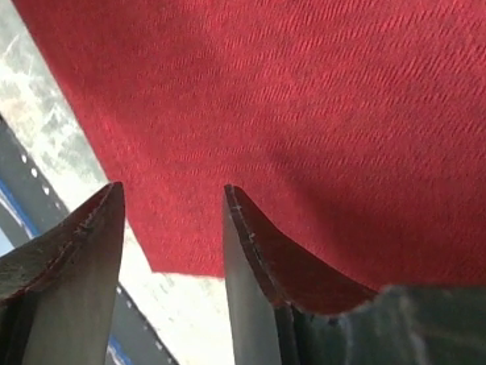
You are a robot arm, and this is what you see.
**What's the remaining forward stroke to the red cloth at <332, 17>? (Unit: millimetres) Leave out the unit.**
27

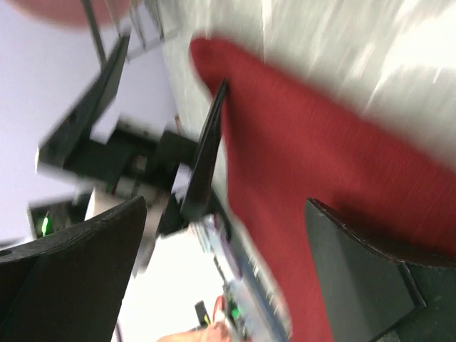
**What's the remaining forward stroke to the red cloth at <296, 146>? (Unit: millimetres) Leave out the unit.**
37

